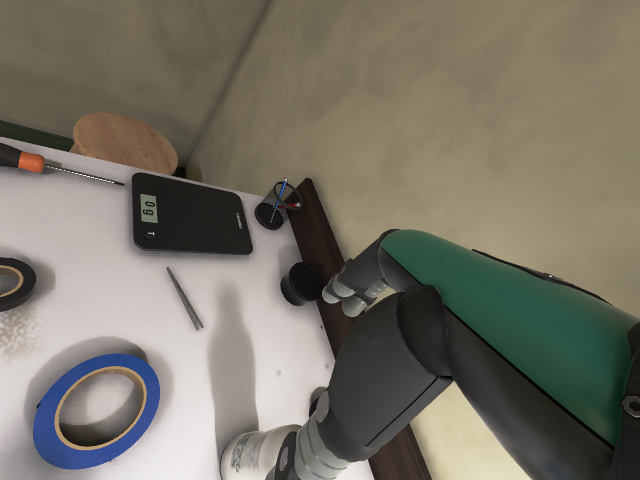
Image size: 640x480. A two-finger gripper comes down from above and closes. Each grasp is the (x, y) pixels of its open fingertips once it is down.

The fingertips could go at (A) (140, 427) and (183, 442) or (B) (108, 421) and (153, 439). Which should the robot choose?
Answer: B

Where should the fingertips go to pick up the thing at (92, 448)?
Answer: [[58, 369], [86, 393]]

